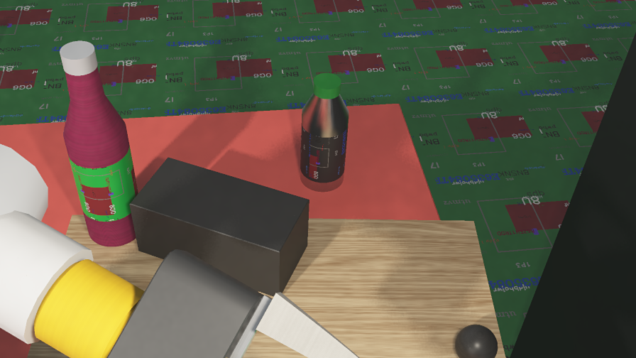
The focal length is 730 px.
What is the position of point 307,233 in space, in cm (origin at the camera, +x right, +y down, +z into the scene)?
(-1.1, 5.8, 78.9)

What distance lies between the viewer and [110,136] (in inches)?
27.63

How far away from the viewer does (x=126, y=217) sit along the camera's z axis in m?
0.77

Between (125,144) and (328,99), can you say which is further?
(328,99)

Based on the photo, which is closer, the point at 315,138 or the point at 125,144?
the point at 125,144

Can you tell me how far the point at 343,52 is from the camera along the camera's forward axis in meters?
2.61

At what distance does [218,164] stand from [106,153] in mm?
207

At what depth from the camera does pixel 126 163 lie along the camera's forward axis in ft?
2.42

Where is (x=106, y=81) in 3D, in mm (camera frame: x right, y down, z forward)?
(-702, -324, 2435)

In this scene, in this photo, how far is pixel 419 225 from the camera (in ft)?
2.73

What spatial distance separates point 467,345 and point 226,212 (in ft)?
0.87

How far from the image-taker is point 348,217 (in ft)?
2.76

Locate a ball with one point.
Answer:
[475, 342]

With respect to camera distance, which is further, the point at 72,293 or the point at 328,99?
the point at 328,99

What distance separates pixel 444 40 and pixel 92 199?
213.7 cm

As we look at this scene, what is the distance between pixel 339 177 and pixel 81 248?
0.49 meters

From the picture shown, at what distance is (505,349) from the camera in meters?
1.73

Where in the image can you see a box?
(222, 224)

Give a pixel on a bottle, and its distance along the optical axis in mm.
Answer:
[98, 150], 700 mm

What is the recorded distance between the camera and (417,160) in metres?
0.92
